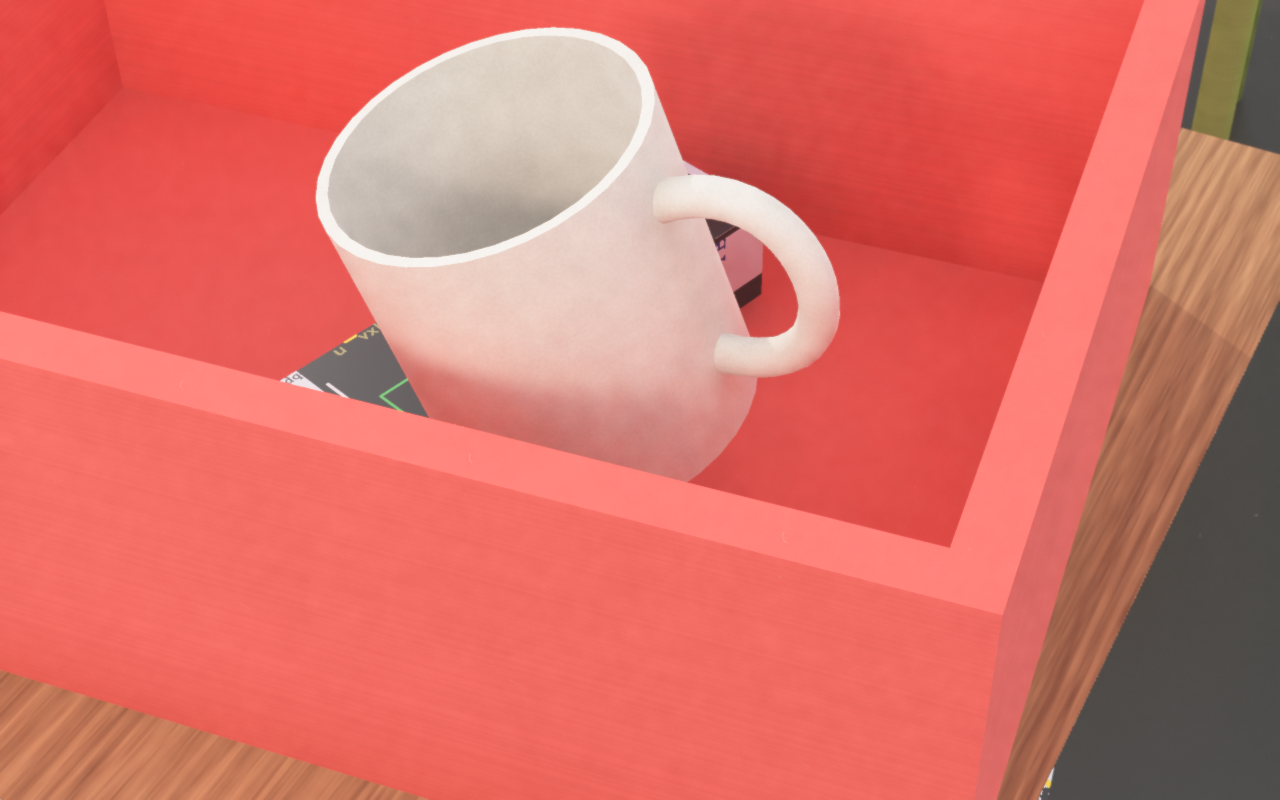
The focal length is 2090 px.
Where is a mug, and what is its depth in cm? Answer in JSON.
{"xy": [579, 290], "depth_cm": 47.6}
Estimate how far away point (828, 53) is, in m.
0.634
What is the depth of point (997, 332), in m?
0.645
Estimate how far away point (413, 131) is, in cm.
53.0
